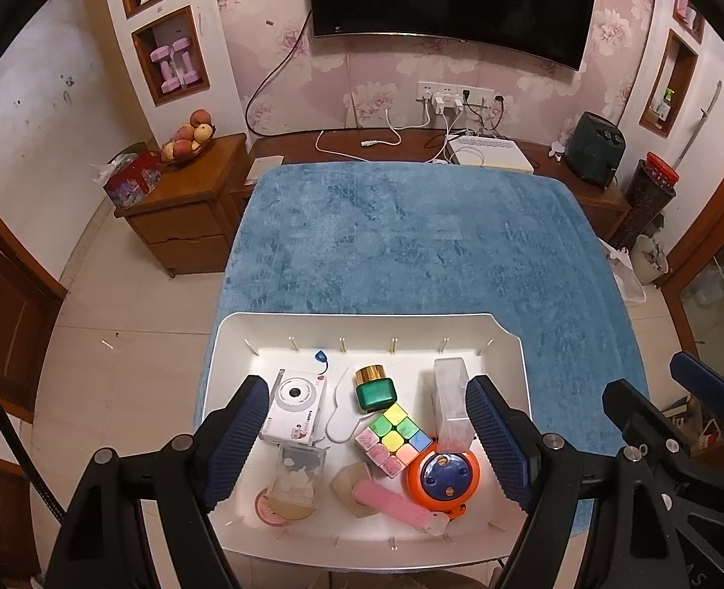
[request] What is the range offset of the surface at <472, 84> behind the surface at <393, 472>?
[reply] 73.4 centimeters.
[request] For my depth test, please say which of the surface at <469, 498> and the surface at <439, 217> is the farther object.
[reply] The surface at <439, 217>.
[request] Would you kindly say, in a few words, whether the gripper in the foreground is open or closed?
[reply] It is open.
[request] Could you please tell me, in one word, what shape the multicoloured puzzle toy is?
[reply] Cube
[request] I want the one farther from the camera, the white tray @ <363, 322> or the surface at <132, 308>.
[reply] The surface at <132, 308>.
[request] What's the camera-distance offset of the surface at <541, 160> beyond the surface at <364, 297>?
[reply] 68.4 centimeters.
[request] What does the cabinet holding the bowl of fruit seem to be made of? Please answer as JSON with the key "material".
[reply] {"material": "wood"}
